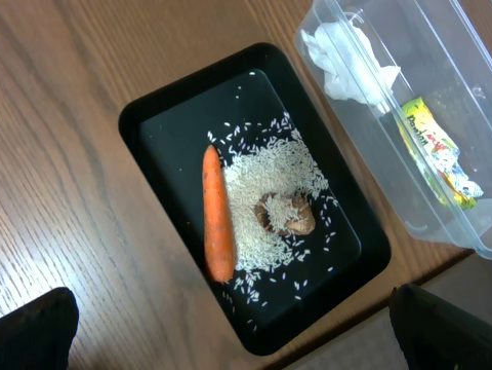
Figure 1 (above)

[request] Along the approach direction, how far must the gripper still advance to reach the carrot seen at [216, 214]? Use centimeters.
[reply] 21.3 centimeters
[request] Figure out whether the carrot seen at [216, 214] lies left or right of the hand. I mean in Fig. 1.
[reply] left
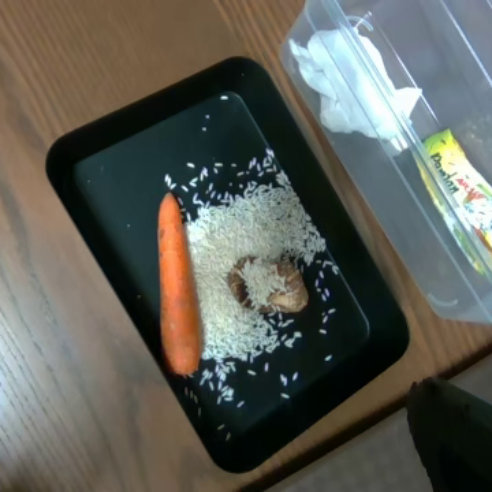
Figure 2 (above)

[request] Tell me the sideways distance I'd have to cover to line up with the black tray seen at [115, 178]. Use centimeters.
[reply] 6.8 centimeters to the left
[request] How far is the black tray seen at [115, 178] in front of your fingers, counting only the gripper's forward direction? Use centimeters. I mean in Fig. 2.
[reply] 26.7 centimeters
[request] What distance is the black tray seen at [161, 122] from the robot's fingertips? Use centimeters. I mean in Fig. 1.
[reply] 28.2 centimeters
